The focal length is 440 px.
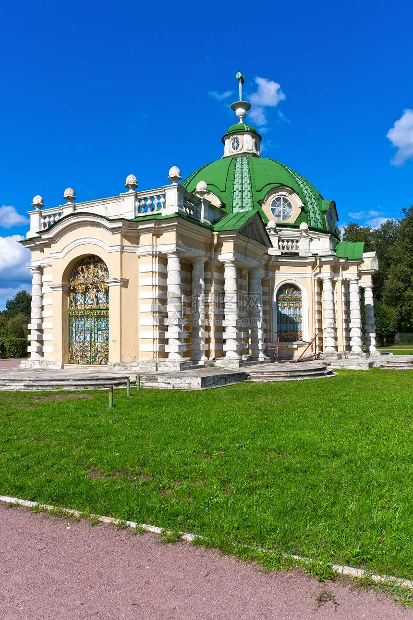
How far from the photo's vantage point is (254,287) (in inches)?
814

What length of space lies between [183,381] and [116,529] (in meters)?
8.74

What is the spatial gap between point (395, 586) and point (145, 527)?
2.17 m

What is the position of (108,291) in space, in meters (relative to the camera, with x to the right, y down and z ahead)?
(-3.71, -0.70, 16.72)

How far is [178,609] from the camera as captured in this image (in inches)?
122

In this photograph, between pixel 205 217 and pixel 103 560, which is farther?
pixel 205 217

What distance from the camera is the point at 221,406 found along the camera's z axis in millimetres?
9891

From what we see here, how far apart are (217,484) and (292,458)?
134 cm

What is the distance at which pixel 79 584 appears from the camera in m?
3.39

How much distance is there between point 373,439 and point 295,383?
25.1ft

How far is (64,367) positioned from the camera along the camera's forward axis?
17297mm

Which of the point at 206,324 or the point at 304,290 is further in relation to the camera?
the point at 304,290

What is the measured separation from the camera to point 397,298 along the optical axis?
48.3 m

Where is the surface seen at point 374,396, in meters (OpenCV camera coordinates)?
(4.37, 2.24, 11.48)

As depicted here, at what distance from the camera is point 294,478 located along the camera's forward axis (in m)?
5.14

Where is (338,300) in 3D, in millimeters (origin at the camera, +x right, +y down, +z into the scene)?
(7362, -523, 24625)

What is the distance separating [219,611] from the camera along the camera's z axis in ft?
10.1

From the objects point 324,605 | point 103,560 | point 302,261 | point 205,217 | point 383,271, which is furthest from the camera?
point 383,271

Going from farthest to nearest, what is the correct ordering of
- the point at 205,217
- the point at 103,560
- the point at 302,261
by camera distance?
the point at 302,261
the point at 205,217
the point at 103,560

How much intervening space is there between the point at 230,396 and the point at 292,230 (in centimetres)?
1556

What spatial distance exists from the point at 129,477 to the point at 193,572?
2.09 m

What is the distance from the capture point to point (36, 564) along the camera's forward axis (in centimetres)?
368

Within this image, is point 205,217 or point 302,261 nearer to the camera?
point 205,217
